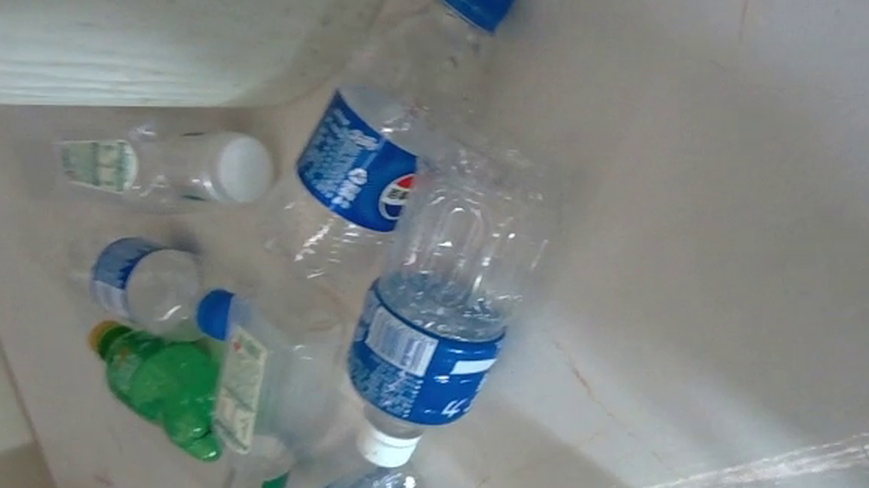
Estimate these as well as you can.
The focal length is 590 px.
If you walked around to the far side and faced the camera, would the blue cap at column 212, row 316 be on your left or right relative to the blue-labelled bottle at column 465, row 252?
A) right
B) left
-> A)
From the camera, which is not to the left of the other, the blue-labelled bottle at column 465, row 252 or the green bottle at column 165, row 379?
A) the blue-labelled bottle
B) the green bottle
-> A)
If someone looks at this photo as it is, which side, right or left, should they search for the green bottle at column 165, row 379?
A) left
B) right
-> A)
Is it correct to say that the green bottle at column 165, row 379 sits nearer to the camera than the blue-labelled bottle at column 465, row 252?
A) yes
B) no
-> B)
